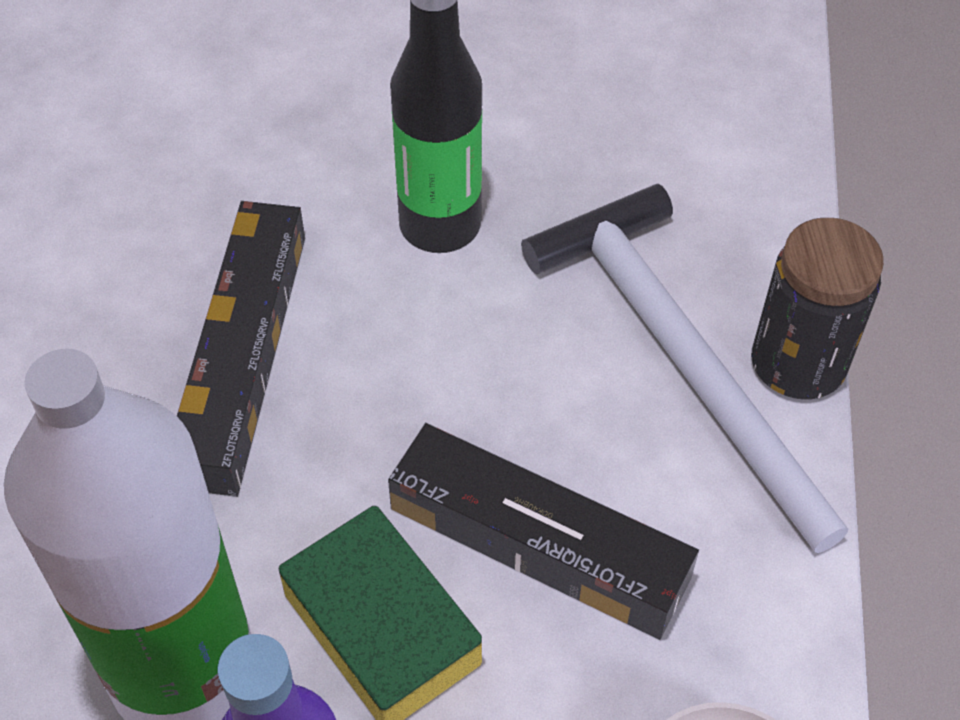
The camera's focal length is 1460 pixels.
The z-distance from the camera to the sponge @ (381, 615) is 0.844 meters.
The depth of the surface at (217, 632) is 0.768 meters.
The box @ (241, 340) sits 0.955 meters from the camera.
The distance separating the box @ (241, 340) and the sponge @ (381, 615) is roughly 0.219 meters.
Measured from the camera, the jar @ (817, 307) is 0.890 meters away.
